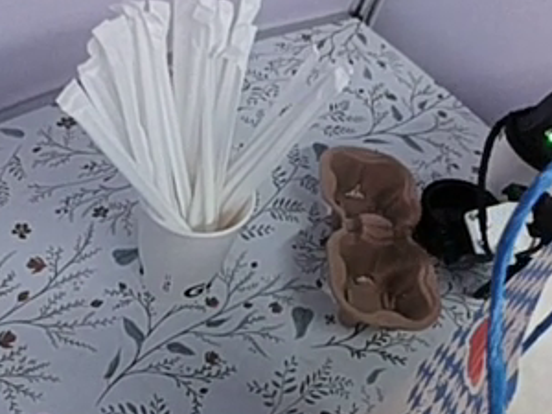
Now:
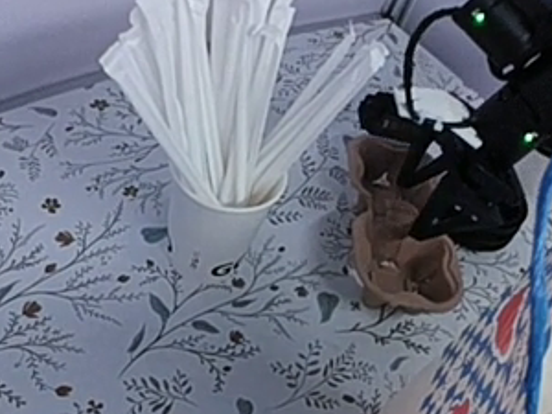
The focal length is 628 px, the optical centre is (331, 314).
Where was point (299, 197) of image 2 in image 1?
[270, 210]
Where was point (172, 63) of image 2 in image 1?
[133, 90]
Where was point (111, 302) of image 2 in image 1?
[85, 328]
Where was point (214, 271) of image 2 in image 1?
[186, 292]
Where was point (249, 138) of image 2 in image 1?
[215, 161]
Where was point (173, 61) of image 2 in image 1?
[135, 87]
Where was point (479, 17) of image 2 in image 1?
moved
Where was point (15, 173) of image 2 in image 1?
out of view
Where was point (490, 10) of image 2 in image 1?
moved
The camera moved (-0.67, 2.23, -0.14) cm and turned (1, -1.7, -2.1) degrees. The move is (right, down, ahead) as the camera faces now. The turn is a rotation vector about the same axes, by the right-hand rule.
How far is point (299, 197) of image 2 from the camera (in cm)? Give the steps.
Match in image 1: (270, 210)
Lens distortion: small
With the camera's turn undone = (270, 210) rotated by (-1, 1.7, 2.1) degrees = (293, 220)
Shift in y = 220 − 197 = 23 px
Pixels from centre = 220 − 314 = -94 px
Depth = (focal length × move down − pixels from centre × move ahead) / shift = (628 × 2.23 − (-94) × (-0.14)) / 23 = (1400.44 − 13.16) / 23 = 1387.28 / 23 = 60.3 cm
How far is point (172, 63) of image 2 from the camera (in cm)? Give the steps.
Match in image 1: (133, 90)
Lens distortion: too large to triangulate
Estimated depth ≈ 37.3 cm
